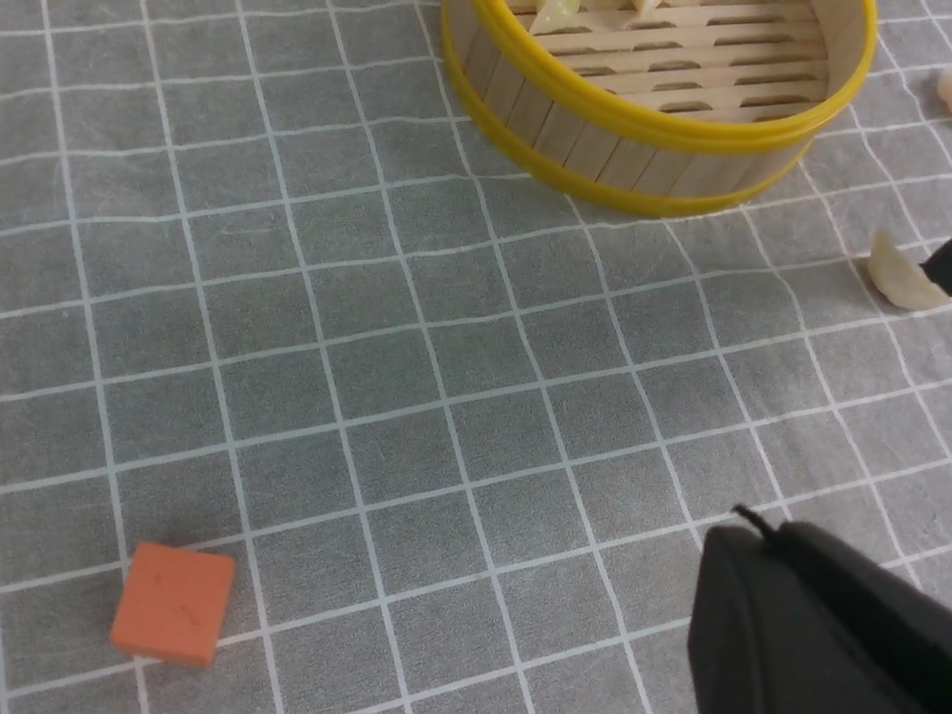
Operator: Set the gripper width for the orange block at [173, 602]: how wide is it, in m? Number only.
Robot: 0.037
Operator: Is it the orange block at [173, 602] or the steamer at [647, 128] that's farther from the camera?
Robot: steamer
